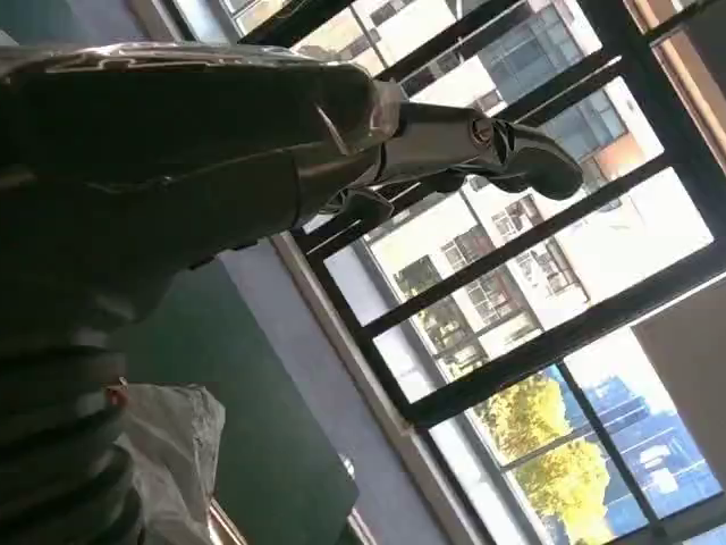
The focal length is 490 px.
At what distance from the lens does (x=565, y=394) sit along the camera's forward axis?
8.100ft

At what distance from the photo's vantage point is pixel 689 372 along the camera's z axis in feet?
6.624

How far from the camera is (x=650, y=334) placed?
209.2 centimetres

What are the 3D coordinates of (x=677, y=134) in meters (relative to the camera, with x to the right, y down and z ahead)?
(1.375, -0.605, 1.973)

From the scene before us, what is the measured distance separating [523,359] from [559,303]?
353mm

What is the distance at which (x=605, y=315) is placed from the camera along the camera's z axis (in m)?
2.281

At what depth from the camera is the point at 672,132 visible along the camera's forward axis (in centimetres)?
198.1

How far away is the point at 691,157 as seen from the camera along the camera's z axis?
1.962 metres

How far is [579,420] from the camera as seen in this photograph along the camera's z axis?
245.1 cm

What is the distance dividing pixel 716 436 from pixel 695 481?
1.362 ft

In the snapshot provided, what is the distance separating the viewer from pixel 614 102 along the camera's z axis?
2.139 metres

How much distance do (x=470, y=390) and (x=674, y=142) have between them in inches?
62.24

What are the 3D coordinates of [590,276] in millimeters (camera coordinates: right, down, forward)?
(1142, 20, 2325)

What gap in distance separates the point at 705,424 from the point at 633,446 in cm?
42.8

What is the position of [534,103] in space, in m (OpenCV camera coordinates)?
(0.819, -0.803, 2.235)

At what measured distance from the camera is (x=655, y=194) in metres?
2.131
